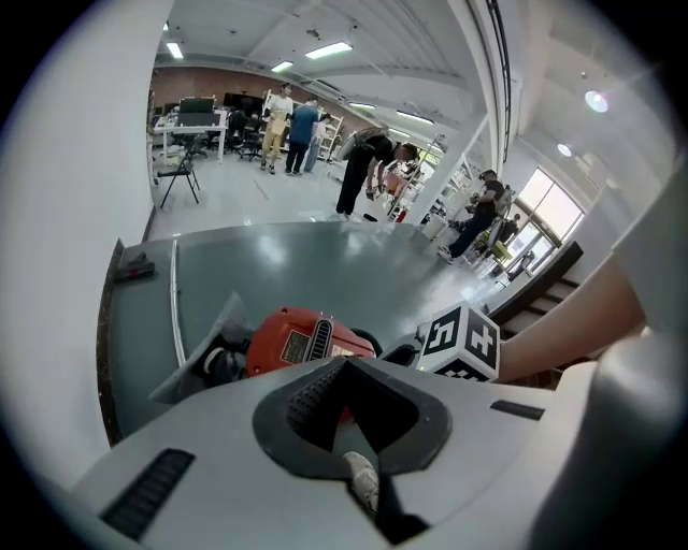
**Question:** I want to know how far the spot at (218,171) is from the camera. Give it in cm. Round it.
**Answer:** 224 cm

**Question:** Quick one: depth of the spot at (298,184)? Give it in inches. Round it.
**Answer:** 117 in

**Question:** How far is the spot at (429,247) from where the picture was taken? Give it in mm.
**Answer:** 2365 mm

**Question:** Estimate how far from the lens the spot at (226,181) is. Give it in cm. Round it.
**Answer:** 207 cm

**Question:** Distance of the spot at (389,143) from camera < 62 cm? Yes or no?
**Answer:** no

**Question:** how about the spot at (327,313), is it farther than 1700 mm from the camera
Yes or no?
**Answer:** no

